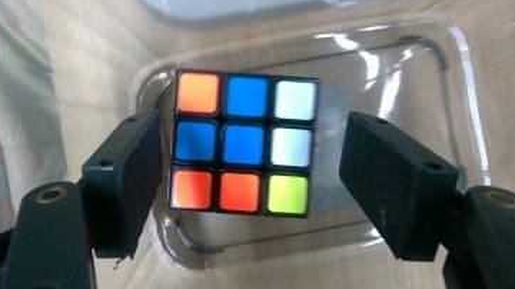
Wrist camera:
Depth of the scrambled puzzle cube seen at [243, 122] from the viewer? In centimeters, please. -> 9.9 centimeters.
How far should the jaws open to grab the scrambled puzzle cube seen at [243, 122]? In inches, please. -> 1.7 inches.
